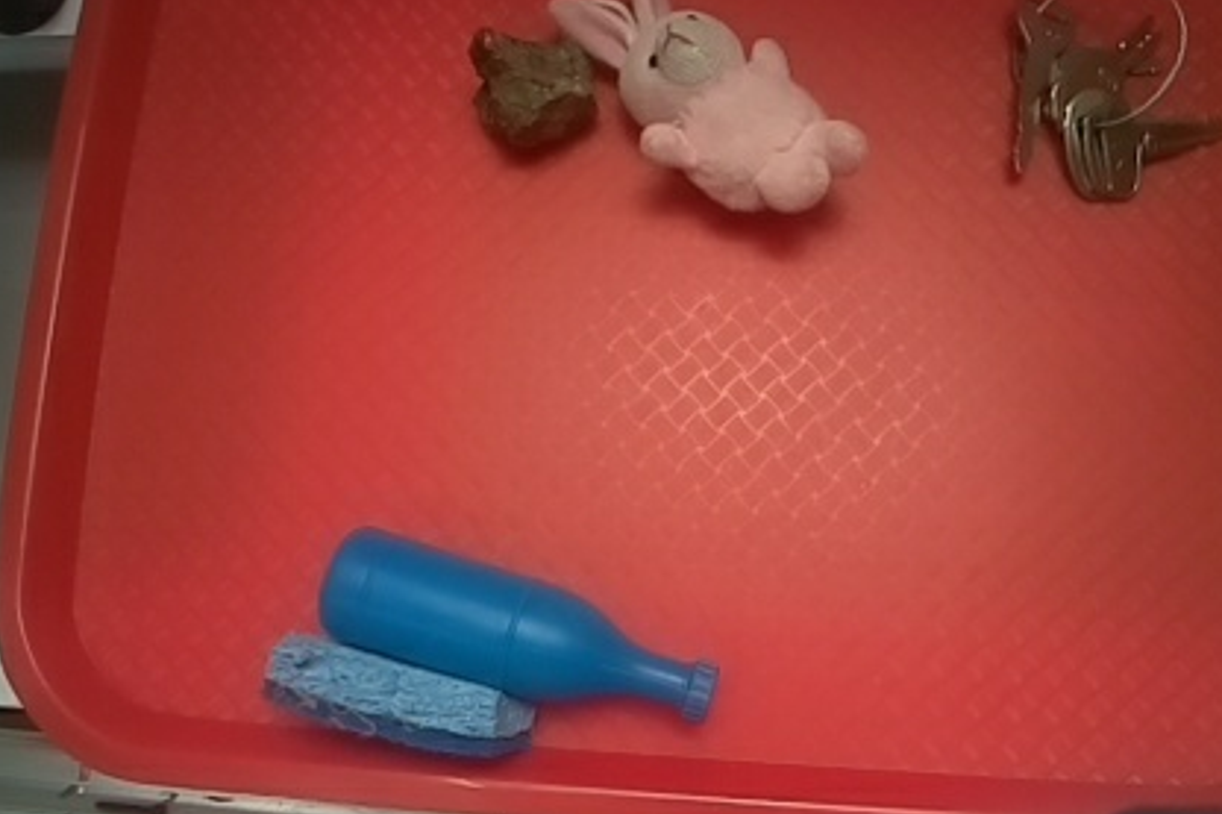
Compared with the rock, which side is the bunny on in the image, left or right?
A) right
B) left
A)
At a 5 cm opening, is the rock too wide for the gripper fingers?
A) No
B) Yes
A)
